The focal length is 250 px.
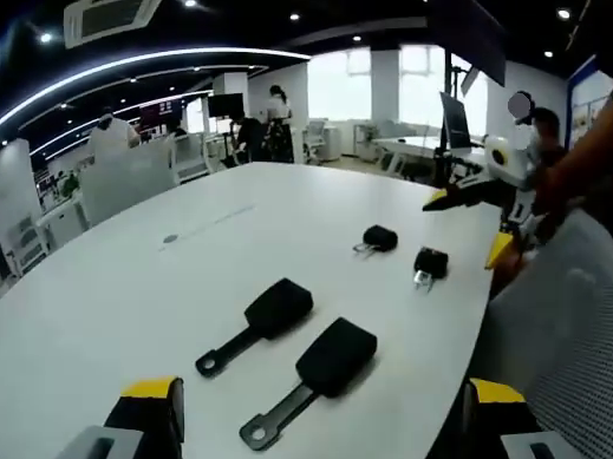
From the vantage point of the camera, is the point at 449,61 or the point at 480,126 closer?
the point at 449,61

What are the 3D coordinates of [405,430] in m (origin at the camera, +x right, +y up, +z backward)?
(0.084, -0.168, -0.149)

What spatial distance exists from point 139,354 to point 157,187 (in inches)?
39.12

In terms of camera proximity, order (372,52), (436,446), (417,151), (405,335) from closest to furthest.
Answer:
(436,446), (405,335), (417,151), (372,52)

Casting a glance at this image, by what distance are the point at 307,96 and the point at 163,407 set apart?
5.93 meters

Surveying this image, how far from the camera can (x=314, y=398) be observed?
18.8 cm

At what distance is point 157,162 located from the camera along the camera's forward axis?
1.02 m

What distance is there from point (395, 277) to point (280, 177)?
0.61 metres

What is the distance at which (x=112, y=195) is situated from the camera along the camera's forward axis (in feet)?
2.79

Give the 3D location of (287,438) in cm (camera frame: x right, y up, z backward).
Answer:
(-1.8, -17.2, -15.4)

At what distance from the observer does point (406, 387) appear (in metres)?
0.19

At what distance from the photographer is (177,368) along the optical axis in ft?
0.71

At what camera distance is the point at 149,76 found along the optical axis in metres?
4.00

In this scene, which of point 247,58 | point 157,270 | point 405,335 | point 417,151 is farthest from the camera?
point 247,58

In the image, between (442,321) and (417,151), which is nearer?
(442,321)

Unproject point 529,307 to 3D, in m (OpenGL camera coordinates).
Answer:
(0.236, -0.074, -0.176)

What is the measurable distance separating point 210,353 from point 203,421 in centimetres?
7.9

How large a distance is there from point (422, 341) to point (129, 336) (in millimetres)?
369

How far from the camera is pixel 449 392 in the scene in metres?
0.17

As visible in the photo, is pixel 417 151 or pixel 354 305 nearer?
pixel 354 305

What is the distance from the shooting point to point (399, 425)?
6.07 inches

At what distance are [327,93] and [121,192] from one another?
4910 millimetres

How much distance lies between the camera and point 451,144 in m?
0.77
